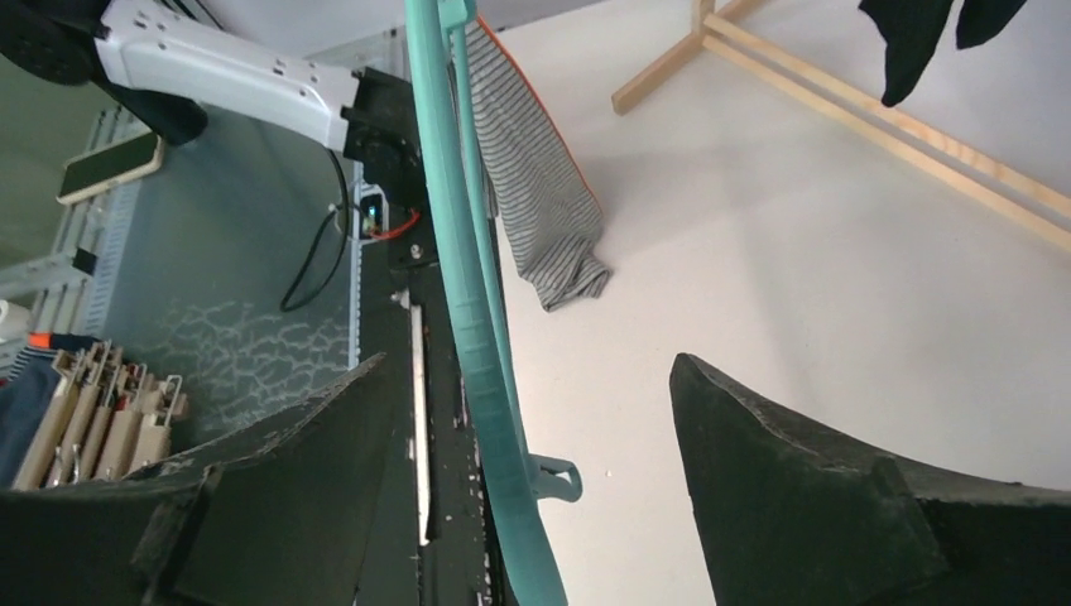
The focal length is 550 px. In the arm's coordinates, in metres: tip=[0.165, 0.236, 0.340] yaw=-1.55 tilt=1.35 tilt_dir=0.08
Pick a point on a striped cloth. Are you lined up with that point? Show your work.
Striped cloth: at (541, 195)
Spot straight below the gripper: (645, 497)
Error right in the image: about -0.057 m
Error up in the image: about 0.233 m
Image right, in the arm's axes = (cos(yaw), sin(yaw)) = (cos(-1.55), sin(-1.55)) = (0.021, -1.000)
Image up, in the arm's axes = (-sin(yaw), cos(yaw)) = (1.000, 0.021)
Move = error right * image right + error up * image up = -0.057 * (0.021, -1.000) + 0.233 * (1.000, 0.021) = (0.232, 0.062) m
Goal = tip + move = (0.165, 0.236) + (0.232, 0.062) = (0.397, 0.298) m
Length of the move = sqrt(0.232^2 + 0.062^2) = 0.240 m
Lined up (within 0.02 m)? 0.240 >= 0.02, so no
